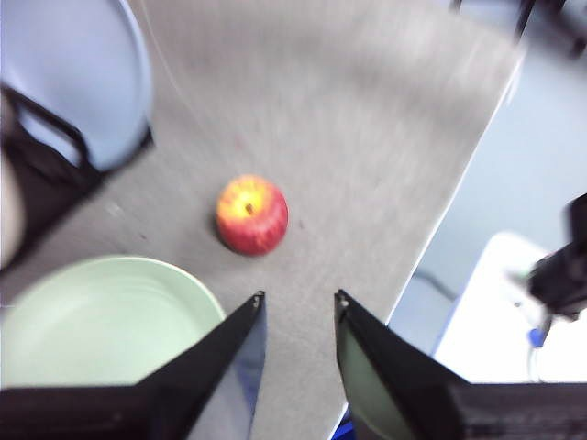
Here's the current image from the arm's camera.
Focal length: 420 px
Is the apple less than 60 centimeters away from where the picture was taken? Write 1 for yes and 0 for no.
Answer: 1
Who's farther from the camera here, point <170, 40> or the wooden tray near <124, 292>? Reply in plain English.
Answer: There isn't a wooden tray in this view.
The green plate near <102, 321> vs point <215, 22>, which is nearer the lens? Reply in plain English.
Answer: Should be the green plate near <102, 321>.
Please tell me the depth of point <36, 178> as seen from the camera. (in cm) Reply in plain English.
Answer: It's about 40.8 centimeters away.
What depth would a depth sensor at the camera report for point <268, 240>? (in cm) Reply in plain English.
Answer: Maybe 39.0 centimeters.
